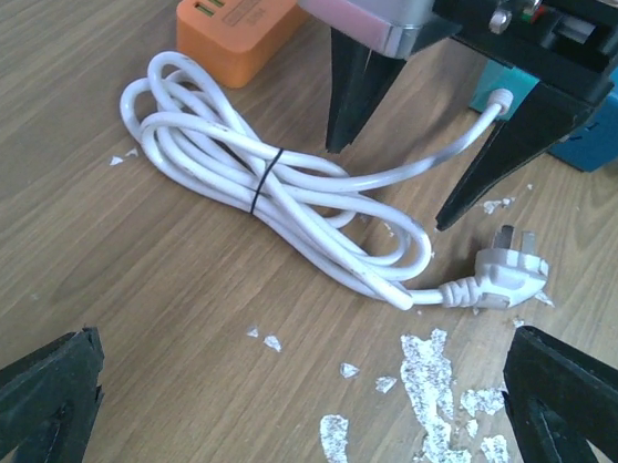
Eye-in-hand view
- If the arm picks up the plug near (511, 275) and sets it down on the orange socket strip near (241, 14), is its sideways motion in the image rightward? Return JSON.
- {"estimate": "no"}
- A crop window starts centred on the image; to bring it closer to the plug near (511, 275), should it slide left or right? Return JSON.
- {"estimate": "right"}
